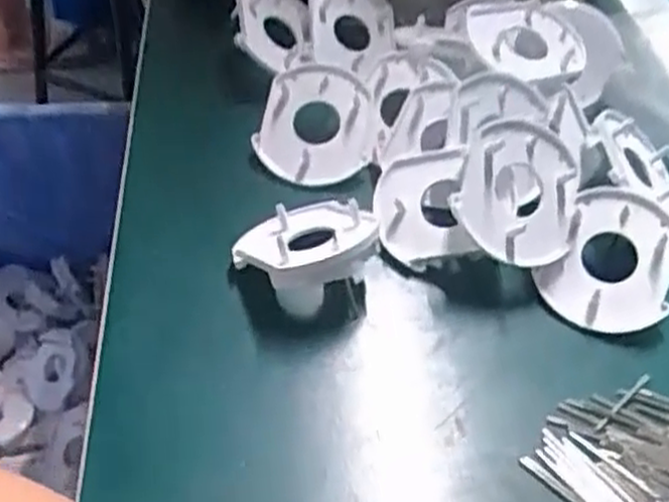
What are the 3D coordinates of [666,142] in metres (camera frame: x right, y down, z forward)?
(0.185, -0.060, 0.447)

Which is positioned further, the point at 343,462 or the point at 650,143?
the point at 650,143

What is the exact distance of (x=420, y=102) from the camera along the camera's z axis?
1.457 feet

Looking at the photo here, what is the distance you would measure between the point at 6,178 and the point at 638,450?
603 mm

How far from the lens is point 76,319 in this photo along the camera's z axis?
78.4 cm

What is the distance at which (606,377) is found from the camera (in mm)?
354

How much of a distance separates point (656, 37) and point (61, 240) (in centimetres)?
55.4

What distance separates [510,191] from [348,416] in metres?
0.141

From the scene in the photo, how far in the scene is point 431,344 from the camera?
36.3cm

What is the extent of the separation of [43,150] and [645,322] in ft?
1.824

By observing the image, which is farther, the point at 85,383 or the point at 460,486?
the point at 85,383

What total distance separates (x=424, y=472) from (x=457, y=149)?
0.166m

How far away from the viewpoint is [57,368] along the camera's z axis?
711mm

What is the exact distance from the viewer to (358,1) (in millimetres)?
522

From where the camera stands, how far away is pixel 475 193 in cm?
38.5

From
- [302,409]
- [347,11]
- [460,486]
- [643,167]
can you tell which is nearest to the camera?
[460,486]

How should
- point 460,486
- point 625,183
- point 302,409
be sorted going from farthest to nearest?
point 625,183
point 302,409
point 460,486

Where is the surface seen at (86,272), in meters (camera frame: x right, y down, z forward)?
(-0.249, 0.022, 0.801)

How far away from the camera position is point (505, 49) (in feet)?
1.501

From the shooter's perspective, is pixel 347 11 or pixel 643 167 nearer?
pixel 643 167

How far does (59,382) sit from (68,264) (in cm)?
13.7

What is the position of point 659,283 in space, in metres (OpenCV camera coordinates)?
(0.152, 0.015, 0.375)

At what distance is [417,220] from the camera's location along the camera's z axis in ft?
1.308
